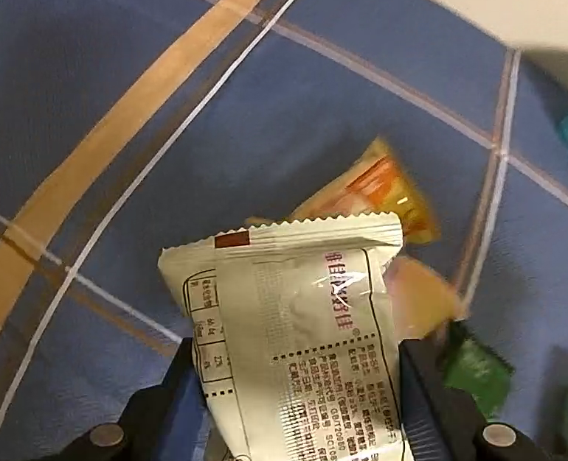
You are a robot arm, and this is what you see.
the cream packet at (300, 370) camera depth ... 10 centimeters
measured distance the blue checked desk at (5, 141) to pixel (74, 64) ... 7 centimeters
pixel (214, 115) vs pixel (66, 431) farther ... Pixel (214, 115)
deeper object, pixel (565, 143) vs the blue checked desk at (5, 141) ... Pixel (565, 143)
depth diff pixel (74, 64) - pixel (152, 266) ... 4 centimeters
range to pixel (225, 300) ... 11 centimeters
